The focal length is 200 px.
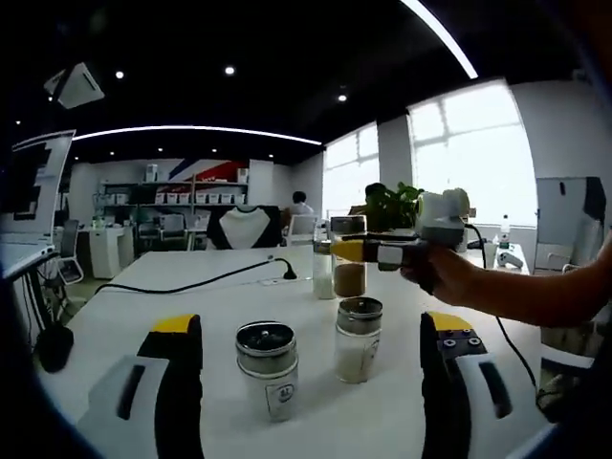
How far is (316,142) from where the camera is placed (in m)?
4.070

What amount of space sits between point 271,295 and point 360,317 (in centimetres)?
30.0

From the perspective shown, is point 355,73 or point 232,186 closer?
point 355,73

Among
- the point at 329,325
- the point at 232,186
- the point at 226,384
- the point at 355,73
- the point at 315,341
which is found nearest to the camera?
the point at 226,384

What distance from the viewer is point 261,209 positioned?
1235mm

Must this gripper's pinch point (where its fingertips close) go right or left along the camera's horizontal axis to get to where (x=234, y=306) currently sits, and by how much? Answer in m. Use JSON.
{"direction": "left", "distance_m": 0.147}

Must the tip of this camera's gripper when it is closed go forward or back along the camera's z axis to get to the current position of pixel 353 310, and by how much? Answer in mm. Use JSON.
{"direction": "forward", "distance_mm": 44}

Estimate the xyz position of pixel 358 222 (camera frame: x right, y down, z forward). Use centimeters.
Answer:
(6.6, -0.9, 29.0)

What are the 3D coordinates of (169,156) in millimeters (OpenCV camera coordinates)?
(-3729, -1876, 4012)

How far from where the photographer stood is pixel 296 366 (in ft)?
0.400

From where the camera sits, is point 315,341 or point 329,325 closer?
point 315,341

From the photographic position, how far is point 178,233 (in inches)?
135.54

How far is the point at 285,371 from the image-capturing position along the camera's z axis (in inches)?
4.35

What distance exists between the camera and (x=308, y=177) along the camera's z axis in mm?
5110

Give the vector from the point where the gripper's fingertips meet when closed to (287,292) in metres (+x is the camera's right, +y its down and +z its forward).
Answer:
(-0.056, 0.097, 0.321)

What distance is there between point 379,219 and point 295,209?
199.9 centimetres

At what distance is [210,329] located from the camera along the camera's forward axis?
25.2 centimetres

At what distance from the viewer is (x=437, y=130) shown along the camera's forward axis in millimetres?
2104

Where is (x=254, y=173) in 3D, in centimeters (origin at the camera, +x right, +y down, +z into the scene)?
(-155.7, -147.0, 510.1)

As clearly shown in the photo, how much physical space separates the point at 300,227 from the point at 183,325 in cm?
272.3

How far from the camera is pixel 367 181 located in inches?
133.01

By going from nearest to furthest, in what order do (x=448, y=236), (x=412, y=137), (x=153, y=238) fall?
1. (x=448, y=236)
2. (x=412, y=137)
3. (x=153, y=238)

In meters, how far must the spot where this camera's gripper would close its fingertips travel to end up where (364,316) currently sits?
0.066

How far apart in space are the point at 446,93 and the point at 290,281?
298.8 cm

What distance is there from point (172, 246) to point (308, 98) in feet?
12.266

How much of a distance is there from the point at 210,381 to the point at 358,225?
0.920 feet

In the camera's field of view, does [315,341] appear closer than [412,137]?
Yes
